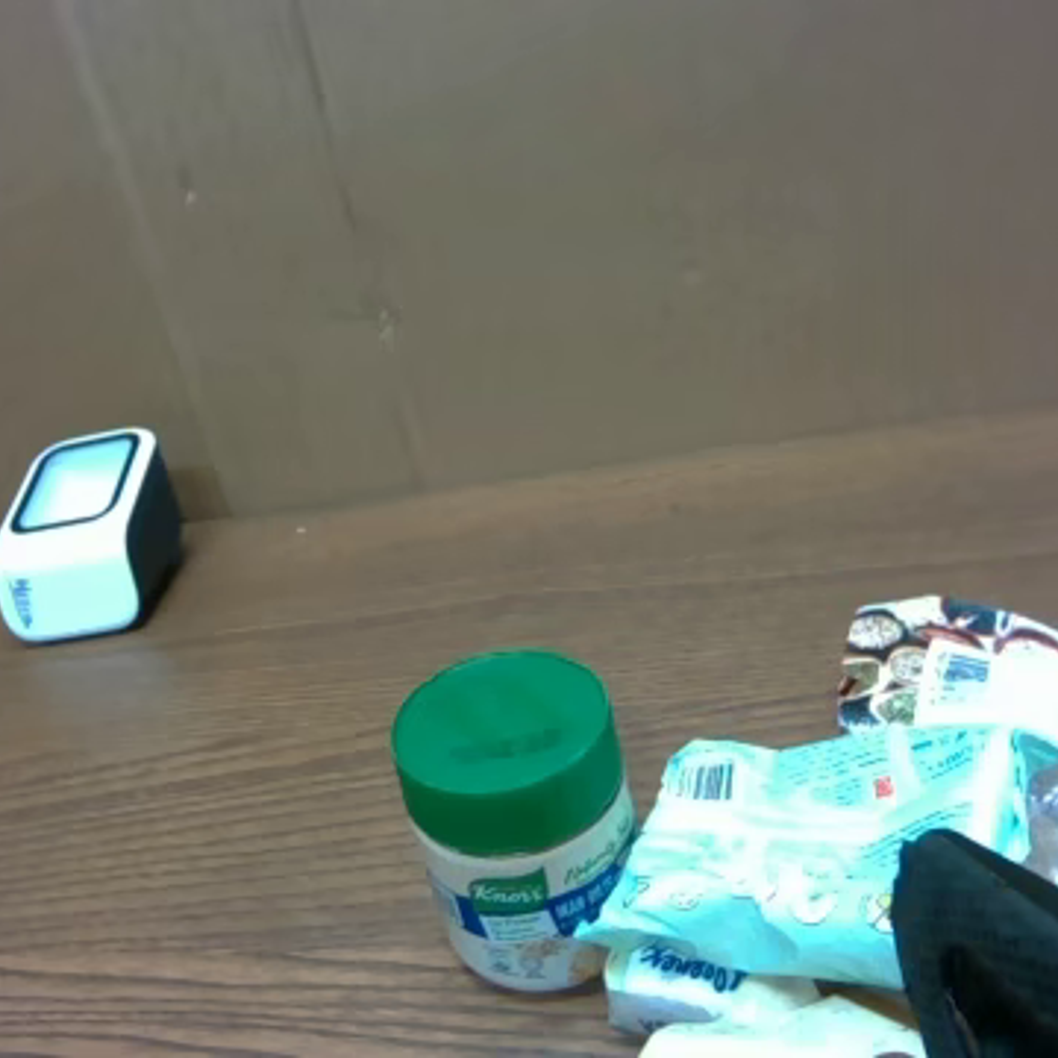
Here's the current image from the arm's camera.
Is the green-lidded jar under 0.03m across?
no
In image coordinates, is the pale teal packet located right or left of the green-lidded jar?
right
